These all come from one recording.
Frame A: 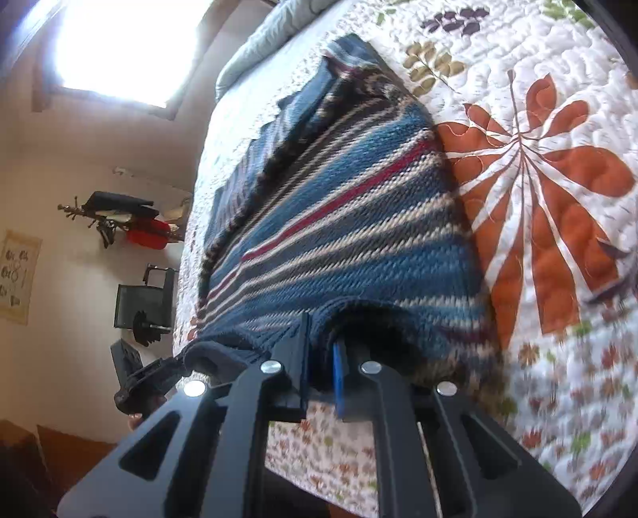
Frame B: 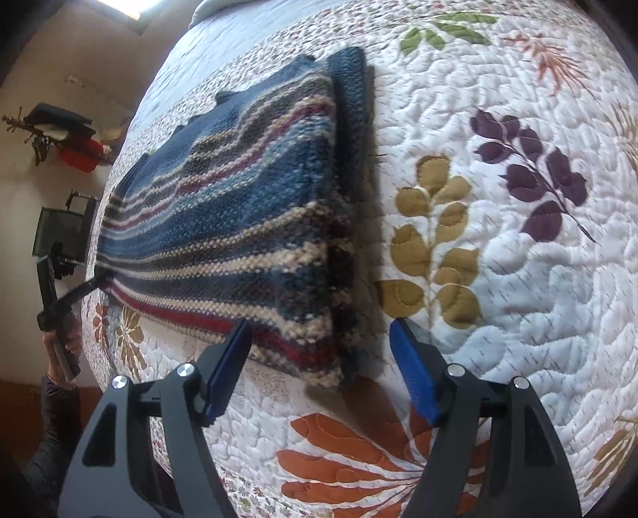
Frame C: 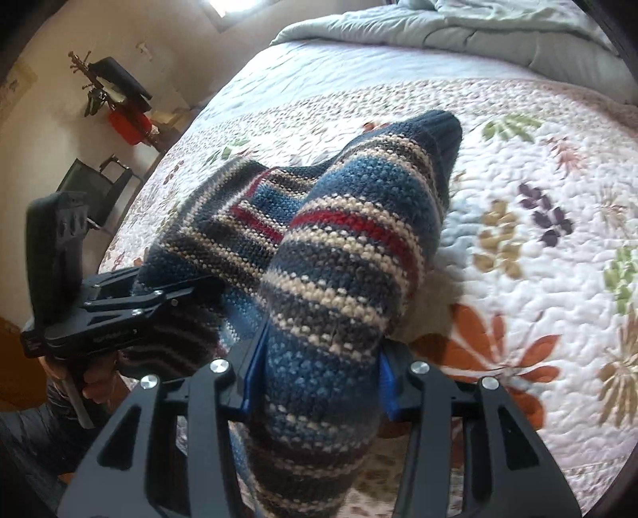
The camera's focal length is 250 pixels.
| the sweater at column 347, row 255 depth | 11.2 cm. |
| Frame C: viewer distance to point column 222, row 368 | 8.0 cm. |
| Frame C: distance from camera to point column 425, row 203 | 13.0 cm. |
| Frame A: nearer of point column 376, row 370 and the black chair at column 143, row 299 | Point column 376, row 370. |
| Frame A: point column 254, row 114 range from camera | 57.9 cm. |
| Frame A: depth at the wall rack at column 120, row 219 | 166.4 cm. |
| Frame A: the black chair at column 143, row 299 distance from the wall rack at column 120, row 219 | 78.8 cm. |
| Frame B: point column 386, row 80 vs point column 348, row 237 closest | Point column 348, row 237. |
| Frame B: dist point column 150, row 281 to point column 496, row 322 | 29.7 cm. |
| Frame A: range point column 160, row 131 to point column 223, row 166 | 210.7 cm. |
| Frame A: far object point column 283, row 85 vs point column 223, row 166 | Point column 223, row 166. |
